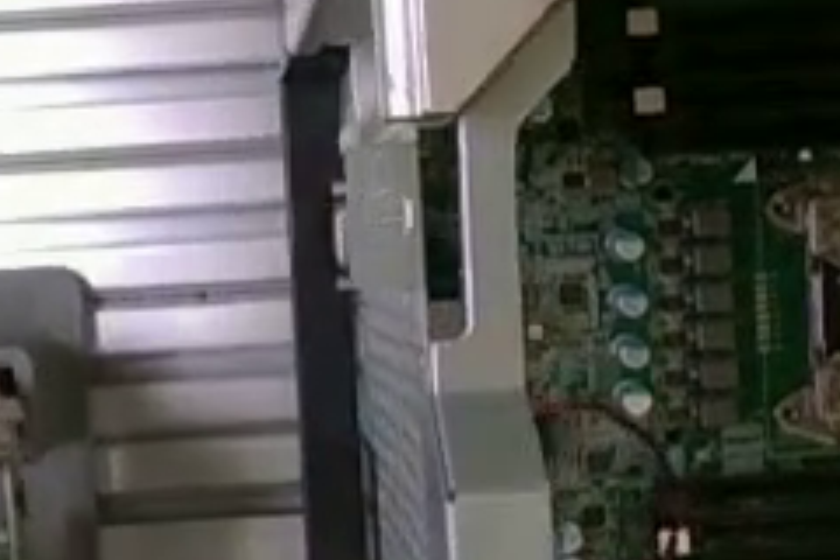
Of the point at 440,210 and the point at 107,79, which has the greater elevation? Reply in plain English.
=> It's the point at 440,210.
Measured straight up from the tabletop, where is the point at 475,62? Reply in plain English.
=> Its height is 16.3 cm.
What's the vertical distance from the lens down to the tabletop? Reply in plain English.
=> The camera is at 38.9 cm.
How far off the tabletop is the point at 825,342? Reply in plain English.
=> It's 1.6 cm up.
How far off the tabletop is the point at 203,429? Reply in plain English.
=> It's 0.0 cm up.
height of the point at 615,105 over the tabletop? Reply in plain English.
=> It's 2.0 cm up.
